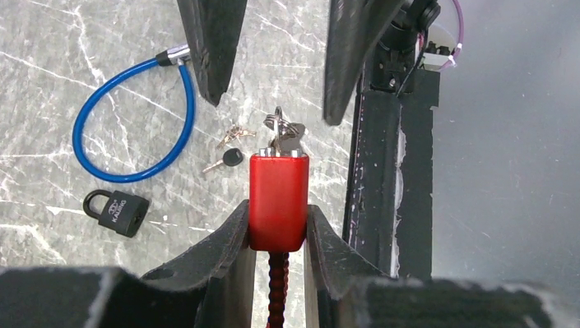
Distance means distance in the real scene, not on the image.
The direct distance between the spot at pixel (303, 93) and the spot at pixel (48, 23) works out to 46.9 cm.
Comparing how far the spot at pixel (415, 184) and the spot at pixel (48, 23) are from the camera, the nearer is the spot at pixel (415, 184).
Depth comparison of the spot at pixel (295, 5) and the spot at pixel (513, 162): the farther is the spot at pixel (295, 5).
From where the picture was taken, the spot at pixel (364, 150) is about 54.5 cm away.
